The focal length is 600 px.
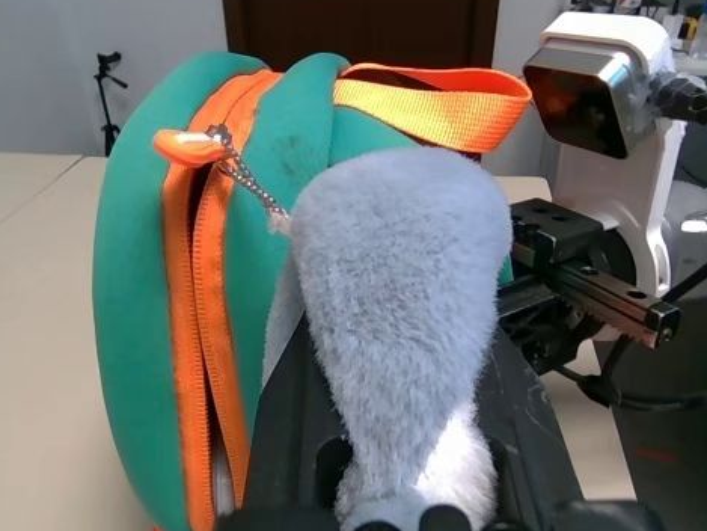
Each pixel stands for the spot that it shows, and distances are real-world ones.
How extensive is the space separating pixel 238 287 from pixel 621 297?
0.440 feet

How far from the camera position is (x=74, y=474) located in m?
0.360

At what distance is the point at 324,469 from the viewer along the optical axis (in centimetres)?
8.2

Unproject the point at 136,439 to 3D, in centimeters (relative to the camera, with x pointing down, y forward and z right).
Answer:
(5.9, 19.8, -7.3)

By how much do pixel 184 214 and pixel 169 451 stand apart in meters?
0.080

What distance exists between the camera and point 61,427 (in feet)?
1.289

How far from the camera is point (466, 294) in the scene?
3.52 inches

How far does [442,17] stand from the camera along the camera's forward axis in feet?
7.814

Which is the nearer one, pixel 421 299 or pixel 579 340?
pixel 421 299

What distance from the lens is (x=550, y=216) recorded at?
0.245 metres

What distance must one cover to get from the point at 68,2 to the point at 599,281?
299.5 centimetres

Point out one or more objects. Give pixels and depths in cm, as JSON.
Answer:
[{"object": "orange zipper track", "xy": [204, 331], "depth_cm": 18.2}]

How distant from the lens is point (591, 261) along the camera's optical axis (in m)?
0.239

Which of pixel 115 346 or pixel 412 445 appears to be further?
pixel 115 346

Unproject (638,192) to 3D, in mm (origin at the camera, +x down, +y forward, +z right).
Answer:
(-30, 241, 116)

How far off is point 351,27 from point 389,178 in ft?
8.391

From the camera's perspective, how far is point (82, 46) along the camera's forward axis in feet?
8.970

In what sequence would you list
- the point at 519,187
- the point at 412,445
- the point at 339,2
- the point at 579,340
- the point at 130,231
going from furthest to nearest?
the point at 339,2
the point at 519,187
the point at 579,340
the point at 130,231
the point at 412,445
